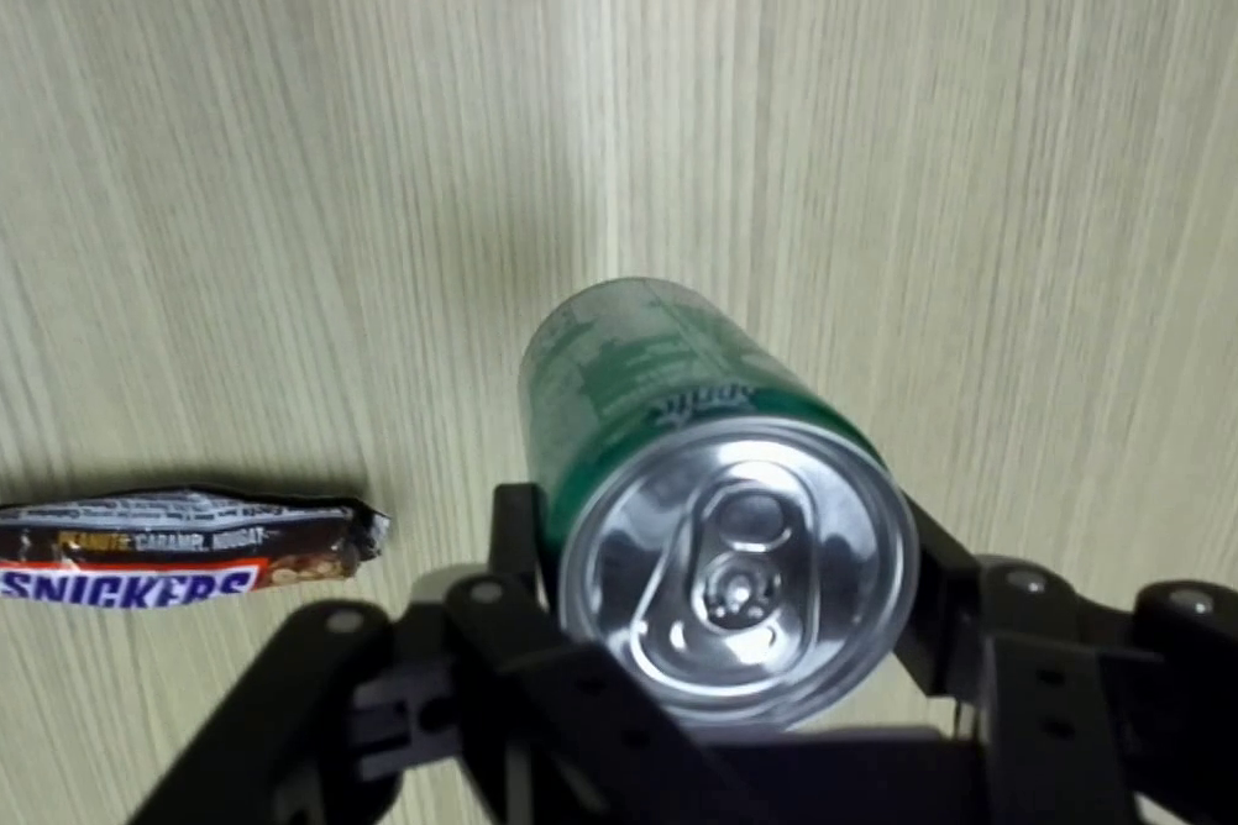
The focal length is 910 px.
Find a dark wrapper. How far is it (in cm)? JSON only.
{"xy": [164, 551], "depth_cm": 27.8}
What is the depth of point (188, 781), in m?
0.09
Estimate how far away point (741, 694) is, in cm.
14.1
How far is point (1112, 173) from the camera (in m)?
0.30
